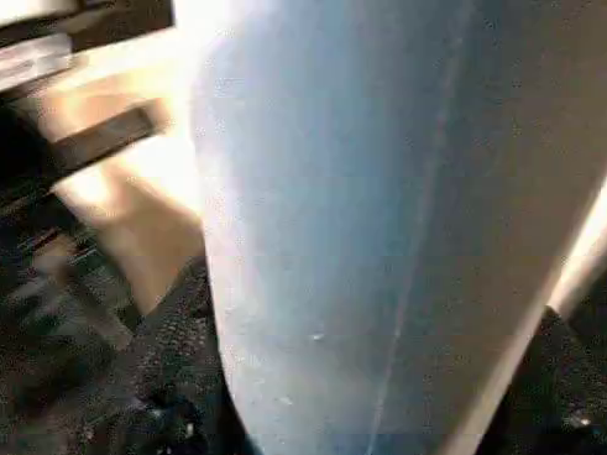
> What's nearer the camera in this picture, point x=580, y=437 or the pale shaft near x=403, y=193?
the pale shaft near x=403, y=193
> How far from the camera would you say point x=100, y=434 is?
~0.061 m
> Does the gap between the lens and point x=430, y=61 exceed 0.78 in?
yep
